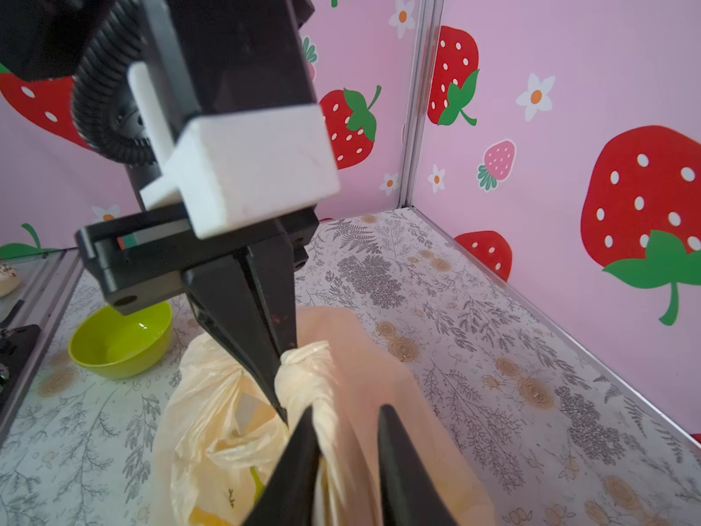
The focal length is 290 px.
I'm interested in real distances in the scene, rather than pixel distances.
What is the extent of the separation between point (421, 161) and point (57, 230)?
2.601ft

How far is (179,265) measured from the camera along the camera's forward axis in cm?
11.2

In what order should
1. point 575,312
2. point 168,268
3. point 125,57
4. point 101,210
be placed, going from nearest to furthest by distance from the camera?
point 125,57
point 168,268
point 575,312
point 101,210

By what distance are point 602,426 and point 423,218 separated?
1.639 ft

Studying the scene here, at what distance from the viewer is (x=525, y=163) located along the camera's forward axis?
0.50 m

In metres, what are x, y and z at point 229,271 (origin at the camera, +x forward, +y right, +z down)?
(0.120, -0.050, 0.003)

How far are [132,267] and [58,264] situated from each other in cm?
64.6

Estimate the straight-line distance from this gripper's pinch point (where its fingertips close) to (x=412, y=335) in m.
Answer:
0.37

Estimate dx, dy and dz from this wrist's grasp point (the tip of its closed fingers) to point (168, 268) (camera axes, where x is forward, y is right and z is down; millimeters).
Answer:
(15, -67, -46)

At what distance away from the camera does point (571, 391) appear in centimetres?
38.8

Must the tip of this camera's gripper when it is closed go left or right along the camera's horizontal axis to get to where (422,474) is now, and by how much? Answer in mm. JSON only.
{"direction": "right", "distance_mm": 18}

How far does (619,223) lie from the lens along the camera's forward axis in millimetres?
396

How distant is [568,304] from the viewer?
0.48 meters

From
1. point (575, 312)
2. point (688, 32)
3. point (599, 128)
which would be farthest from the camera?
point (575, 312)

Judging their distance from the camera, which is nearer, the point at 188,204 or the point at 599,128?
the point at 188,204

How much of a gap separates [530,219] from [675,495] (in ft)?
1.17

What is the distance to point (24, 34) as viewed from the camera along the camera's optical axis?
97 millimetres

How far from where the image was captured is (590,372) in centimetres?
41.1

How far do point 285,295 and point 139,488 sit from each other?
1.010ft

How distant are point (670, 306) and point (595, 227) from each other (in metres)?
0.12

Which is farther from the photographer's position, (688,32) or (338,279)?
(338,279)

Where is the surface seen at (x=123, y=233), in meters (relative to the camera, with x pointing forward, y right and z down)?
(0.111, -0.086, -0.011)

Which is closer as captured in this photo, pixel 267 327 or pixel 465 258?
pixel 267 327

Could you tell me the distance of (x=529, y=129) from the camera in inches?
19.06

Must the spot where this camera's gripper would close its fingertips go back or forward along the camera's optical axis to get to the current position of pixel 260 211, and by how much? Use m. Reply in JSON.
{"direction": "back", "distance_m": 0.034}

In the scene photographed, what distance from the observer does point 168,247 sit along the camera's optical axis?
113mm

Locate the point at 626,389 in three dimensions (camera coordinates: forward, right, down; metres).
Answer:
(0.392, 0.362, 0.155)
